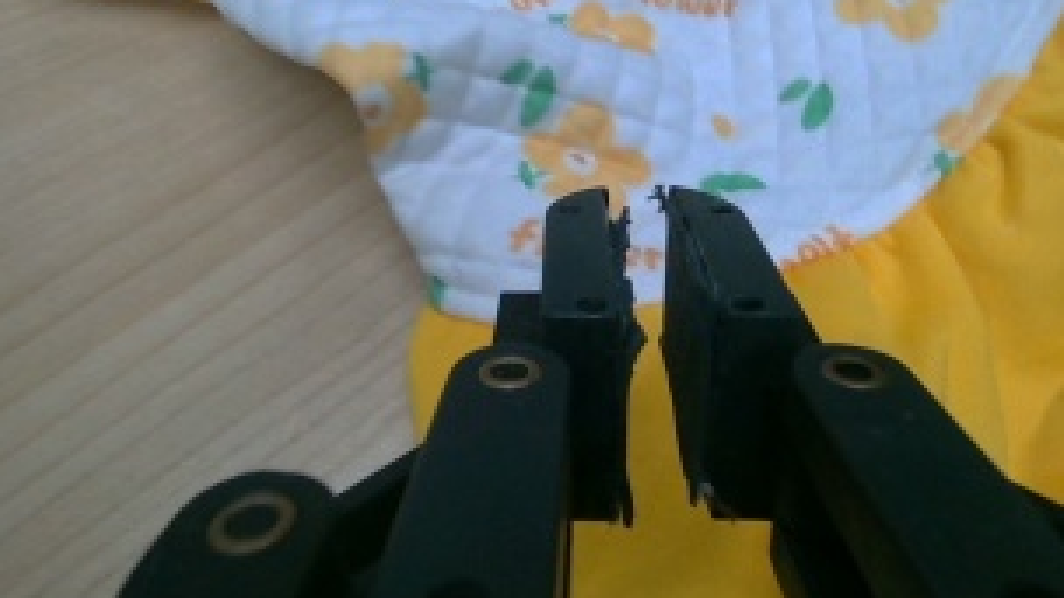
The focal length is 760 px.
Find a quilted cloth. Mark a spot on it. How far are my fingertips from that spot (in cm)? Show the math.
Where the fingertips would meet: at (625, 260), depth ≈ 11.4 cm
Quilted cloth: at (715, 19), depth ≈ 19.7 cm
Ahead = object depth − fingertip depth = 19.7 − 11.4 = 8.3 cm
Right of the fingertips ≈ 3.1 cm
Down from the fingertips ≈ -5.7 cm
Distance = √(ahead² + right² + down²) = √(8.3² + 3.1² + (-5.7)²) = 10.5 cm
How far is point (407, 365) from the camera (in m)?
0.16
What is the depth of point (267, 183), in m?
0.18
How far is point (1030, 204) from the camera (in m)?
0.17
